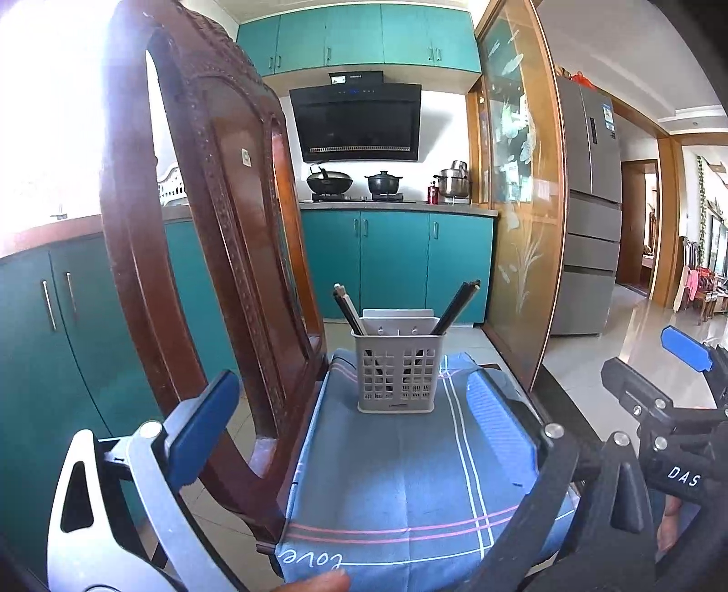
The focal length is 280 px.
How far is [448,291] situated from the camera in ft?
5.61

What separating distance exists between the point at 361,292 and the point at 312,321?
1.26m

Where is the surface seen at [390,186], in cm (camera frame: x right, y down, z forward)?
(26.0, -73.0, 177.6)

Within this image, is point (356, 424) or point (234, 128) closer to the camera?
point (234, 128)

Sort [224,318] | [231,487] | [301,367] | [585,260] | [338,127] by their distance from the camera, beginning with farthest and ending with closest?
1. [338,127]
2. [585,260]
3. [301,367]
4. [224,318]
5. [231,487]

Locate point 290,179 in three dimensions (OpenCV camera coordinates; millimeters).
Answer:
(-109, -202, 455)

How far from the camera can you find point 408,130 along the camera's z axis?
1.74 metres

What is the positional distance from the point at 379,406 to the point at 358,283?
1.34 m

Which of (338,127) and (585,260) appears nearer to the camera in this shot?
(585,260)

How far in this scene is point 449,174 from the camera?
1.81 m

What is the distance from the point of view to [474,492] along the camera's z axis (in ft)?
0.87

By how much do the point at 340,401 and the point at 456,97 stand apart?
7.866 ft

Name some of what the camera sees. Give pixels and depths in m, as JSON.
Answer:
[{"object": "gray basket", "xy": [399, 371], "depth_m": 0.418}, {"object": "blue cloth", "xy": [401, 474], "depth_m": 0.315}, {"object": "brown chair", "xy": [219, 255], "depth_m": 0.239}]

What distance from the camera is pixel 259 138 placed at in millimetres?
343

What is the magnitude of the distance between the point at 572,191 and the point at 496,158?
55.6 centimetres

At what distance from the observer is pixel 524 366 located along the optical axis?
44.58 inches

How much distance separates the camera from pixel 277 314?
0.35 metres

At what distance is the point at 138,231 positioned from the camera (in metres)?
0.12
